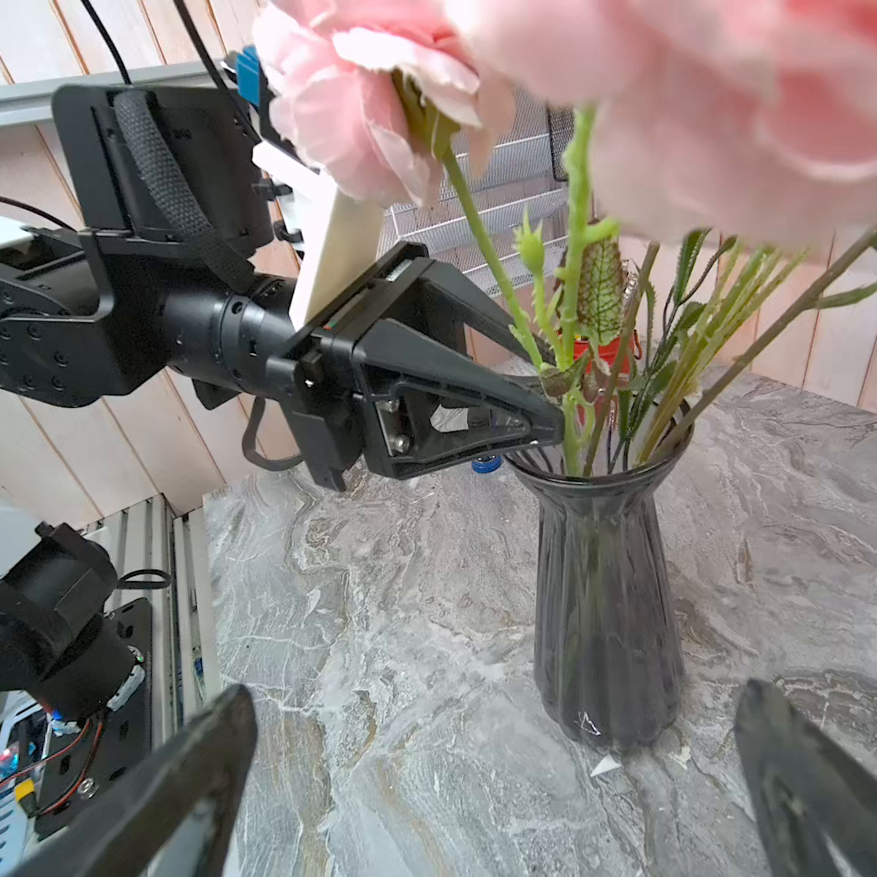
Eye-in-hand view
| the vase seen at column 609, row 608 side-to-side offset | Right by 0.060 m |
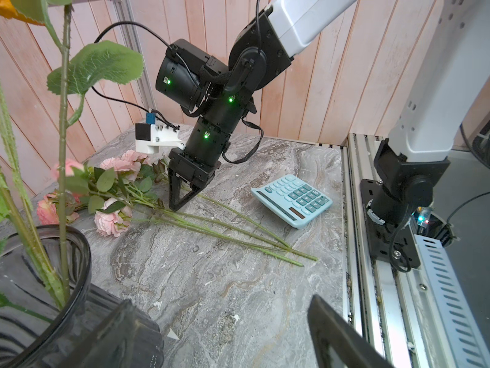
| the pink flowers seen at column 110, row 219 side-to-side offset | Left by 0.213 m |
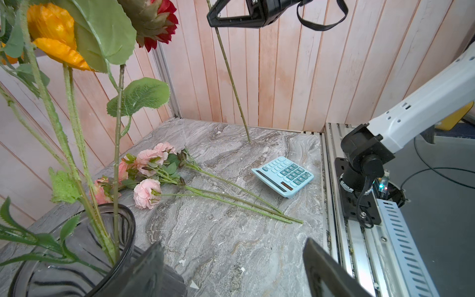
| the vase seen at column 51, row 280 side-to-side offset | Left by 0.165 m |
